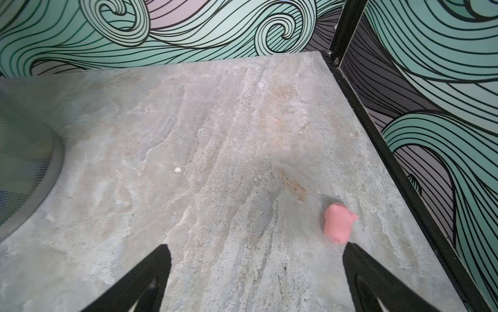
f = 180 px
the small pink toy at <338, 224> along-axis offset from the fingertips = 3.4 inches
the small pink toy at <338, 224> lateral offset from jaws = right 3.8 inches
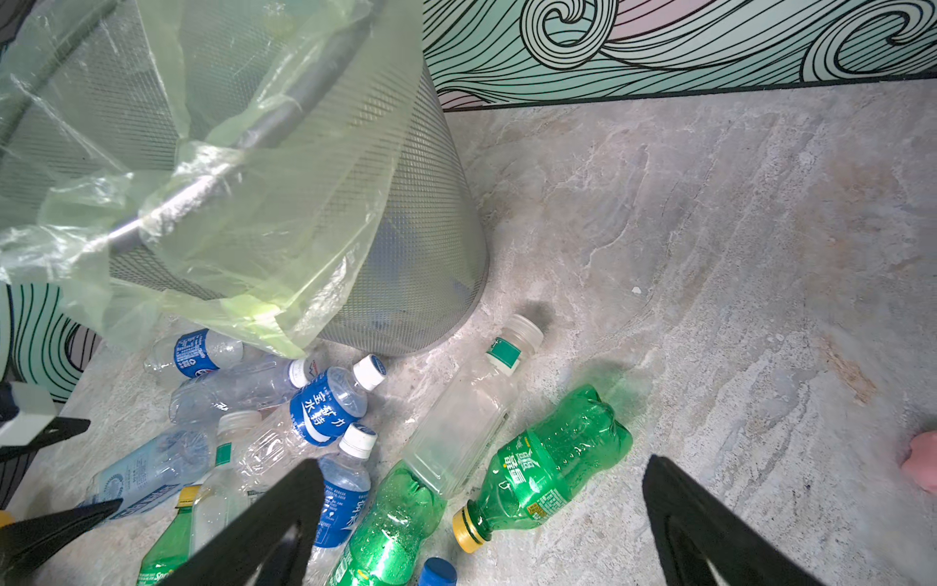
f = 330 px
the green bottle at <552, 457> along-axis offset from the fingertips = 4.5 inches
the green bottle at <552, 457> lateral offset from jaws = right 2.3 inches
